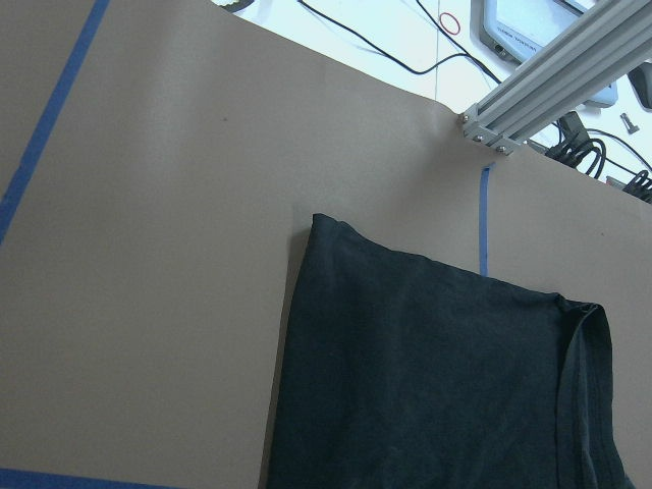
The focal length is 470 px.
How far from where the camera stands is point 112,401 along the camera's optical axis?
0.986 feet

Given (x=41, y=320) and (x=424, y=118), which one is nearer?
(x=41, y=320)

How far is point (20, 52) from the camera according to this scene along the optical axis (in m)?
0.349

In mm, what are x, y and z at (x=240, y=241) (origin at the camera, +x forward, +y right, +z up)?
(374, -68, 4)

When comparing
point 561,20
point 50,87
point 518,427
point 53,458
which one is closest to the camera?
point 53,458

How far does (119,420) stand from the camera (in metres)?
0.299

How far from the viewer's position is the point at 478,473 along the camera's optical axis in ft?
1.274

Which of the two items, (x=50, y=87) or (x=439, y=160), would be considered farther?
(x=439, y=160)

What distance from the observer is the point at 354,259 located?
40.7 centimetres

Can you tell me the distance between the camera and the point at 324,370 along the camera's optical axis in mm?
361

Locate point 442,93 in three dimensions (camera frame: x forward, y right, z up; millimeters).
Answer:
(698, 171, 227)

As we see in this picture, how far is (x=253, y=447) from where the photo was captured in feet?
1.071

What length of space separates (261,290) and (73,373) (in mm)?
137

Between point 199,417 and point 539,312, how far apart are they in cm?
34.6

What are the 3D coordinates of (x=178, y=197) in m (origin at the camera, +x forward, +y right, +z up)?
(0.364, -0.113, 0.039)

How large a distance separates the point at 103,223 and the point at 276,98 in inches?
7.57

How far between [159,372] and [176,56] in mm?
262

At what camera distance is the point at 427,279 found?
43.4 cm

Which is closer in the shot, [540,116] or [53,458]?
[53,458]

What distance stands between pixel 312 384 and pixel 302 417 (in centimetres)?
2.4

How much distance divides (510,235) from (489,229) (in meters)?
0.029

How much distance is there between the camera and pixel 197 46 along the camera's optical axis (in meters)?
0.417

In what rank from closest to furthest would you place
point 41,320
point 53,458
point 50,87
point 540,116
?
point 53,458 → point 41,320 → point 50,87 → point 540,116
